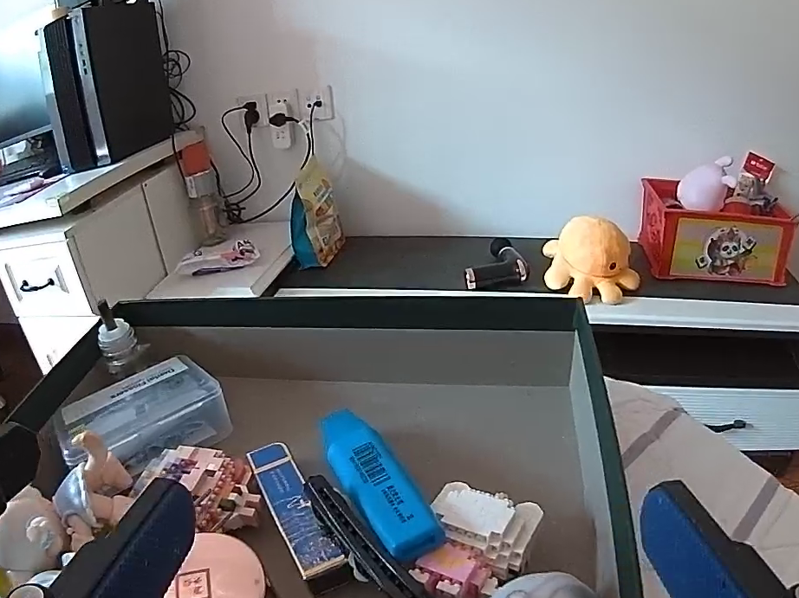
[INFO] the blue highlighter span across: 24 mm
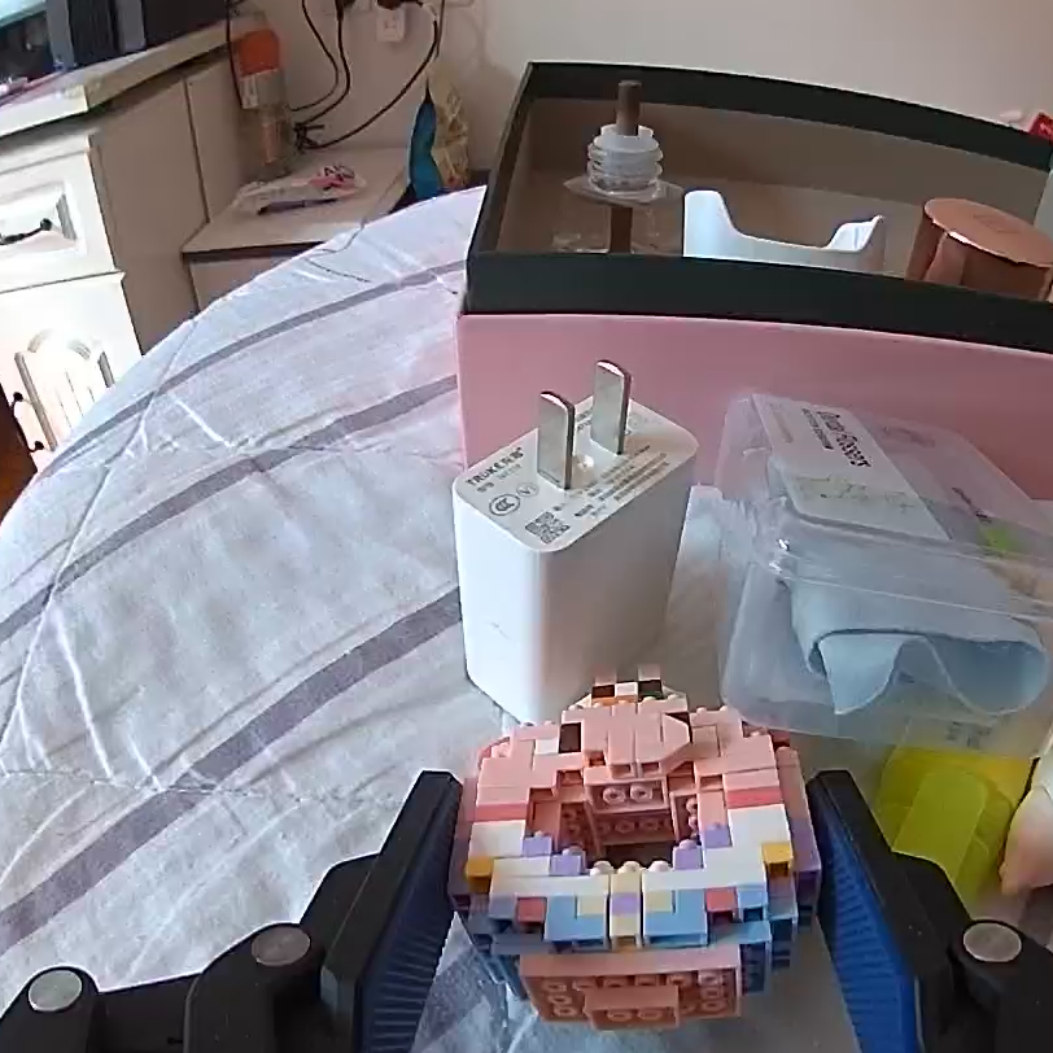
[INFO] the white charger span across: 54 mm
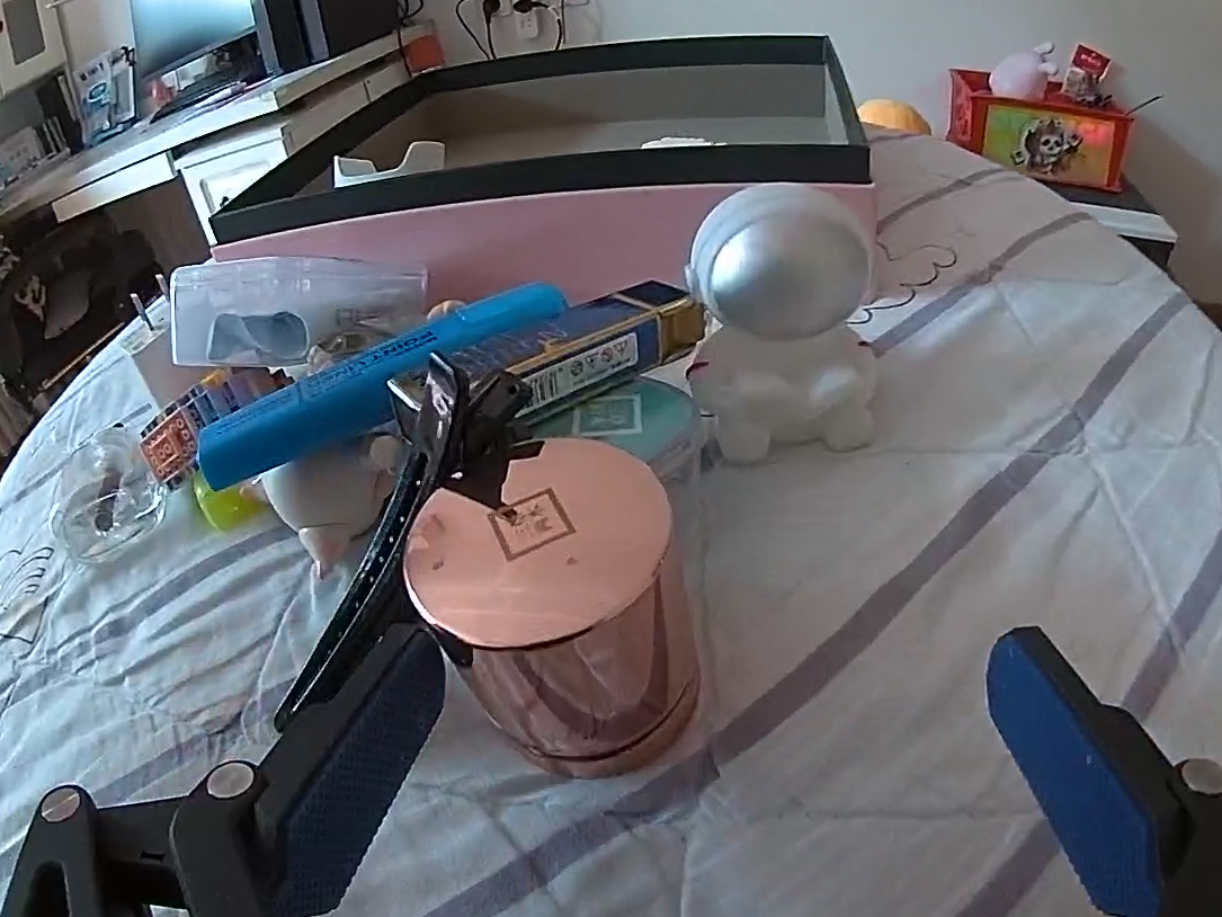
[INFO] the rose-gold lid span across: 45 mm
